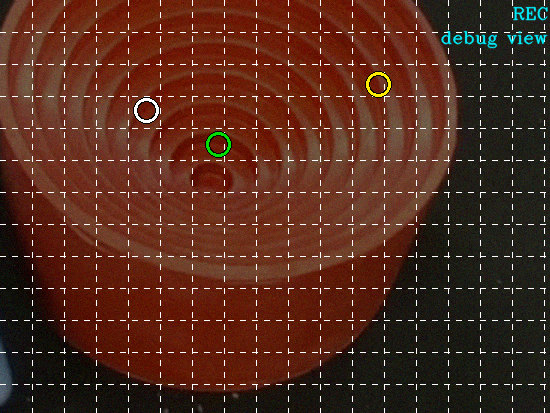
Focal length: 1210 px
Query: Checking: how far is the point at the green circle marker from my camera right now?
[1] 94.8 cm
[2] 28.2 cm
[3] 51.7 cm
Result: [2] 28.2 cm
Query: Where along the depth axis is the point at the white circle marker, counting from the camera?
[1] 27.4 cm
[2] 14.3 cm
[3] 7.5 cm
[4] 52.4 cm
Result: [1] 27.4 cm
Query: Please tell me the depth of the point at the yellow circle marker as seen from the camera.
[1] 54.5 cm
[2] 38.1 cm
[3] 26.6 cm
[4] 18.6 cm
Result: [3] 26.6 cm
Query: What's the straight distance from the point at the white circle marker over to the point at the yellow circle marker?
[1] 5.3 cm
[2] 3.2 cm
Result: [1] 5.3 cm
